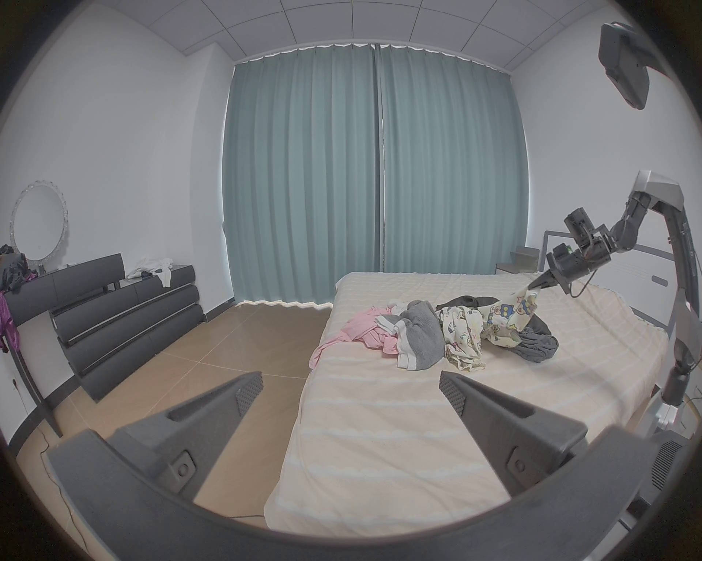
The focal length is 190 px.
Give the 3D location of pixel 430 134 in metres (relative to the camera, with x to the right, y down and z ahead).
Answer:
(0.765, -1.400, 1.447)

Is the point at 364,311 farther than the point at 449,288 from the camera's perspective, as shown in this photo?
No

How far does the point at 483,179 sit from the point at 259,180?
7.386ft

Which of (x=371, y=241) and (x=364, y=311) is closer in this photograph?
(x=364, y=311)

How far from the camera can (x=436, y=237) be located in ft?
5.647

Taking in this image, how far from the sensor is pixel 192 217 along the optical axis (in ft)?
4.223

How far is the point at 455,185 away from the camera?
1.571 m

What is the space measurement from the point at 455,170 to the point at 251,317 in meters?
2.428

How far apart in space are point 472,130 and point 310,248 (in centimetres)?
208.3

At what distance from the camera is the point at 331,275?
187.4 cm

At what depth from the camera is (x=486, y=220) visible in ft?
5.392

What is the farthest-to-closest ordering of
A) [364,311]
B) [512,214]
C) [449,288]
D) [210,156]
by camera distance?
[512,214], [210,156], [449,288], [364,311]

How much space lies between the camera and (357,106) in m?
1.392

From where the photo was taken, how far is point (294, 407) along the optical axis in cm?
77.4

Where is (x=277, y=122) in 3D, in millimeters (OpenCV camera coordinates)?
(-711, -1545, 1450)

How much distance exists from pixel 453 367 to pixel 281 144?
6.892 feet

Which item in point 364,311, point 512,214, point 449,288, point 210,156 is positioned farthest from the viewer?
point 512,214

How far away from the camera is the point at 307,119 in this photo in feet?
4.745

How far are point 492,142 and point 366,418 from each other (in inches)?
98.38

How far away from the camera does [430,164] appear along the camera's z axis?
1.532 metres

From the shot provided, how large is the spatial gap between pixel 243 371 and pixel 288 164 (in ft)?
5.769

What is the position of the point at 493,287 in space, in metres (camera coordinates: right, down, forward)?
(0.961, 0.049, 1.088)
